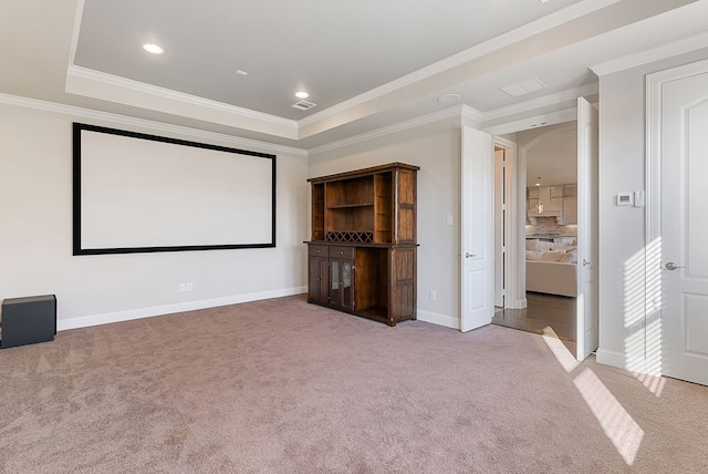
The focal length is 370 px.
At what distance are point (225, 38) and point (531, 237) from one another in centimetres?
1080

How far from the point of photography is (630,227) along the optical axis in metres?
3.02

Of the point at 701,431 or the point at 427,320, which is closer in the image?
the point at 701,431

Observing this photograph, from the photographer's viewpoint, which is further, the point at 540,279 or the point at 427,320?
the point at 540,279

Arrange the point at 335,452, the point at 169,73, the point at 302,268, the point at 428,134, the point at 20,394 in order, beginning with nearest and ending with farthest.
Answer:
the point at 335,452 → the point at 20,394 → the point at 169,73 → the point at 428,134 → the point at 302,268

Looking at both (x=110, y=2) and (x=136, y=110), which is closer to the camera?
(x=110, y=2)

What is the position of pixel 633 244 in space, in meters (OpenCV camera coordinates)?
(2.27, 0.06, 3.01)

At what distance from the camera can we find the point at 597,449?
6.45 ft

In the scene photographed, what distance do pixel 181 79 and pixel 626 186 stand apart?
4469 mm

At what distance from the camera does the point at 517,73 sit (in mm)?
3309

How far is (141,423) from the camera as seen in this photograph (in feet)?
7.27

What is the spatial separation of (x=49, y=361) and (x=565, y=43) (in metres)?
5.01

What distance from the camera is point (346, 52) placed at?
347cm

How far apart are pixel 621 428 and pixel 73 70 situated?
18.1ft

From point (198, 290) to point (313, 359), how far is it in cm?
279

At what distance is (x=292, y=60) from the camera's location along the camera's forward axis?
363 cm

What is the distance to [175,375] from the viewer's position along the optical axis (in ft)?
9.62

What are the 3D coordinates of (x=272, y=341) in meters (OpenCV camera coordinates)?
(-0.84, 1.07, 3.80)

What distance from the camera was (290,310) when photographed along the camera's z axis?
520cm

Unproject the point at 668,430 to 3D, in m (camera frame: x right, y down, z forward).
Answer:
(1.82, 1.11, 2.13)

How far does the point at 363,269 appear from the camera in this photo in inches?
201

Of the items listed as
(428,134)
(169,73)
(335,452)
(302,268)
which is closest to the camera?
(335,452)

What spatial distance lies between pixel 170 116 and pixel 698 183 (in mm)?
5280
